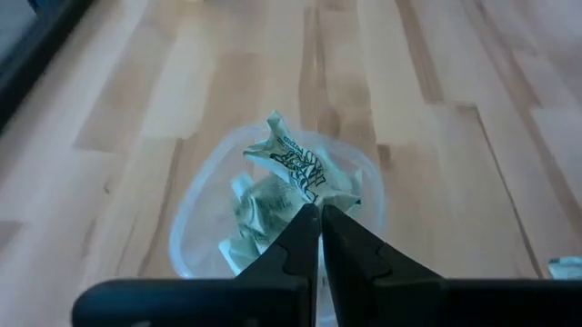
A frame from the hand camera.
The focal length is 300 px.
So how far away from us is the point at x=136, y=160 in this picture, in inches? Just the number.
8.0
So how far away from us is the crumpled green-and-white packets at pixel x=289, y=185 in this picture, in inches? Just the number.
5.1
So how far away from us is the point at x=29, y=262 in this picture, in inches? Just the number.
6.5
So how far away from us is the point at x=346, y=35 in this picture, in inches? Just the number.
11.2
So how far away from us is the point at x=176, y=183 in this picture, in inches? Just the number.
7.7
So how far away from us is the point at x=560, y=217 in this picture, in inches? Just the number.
7.5
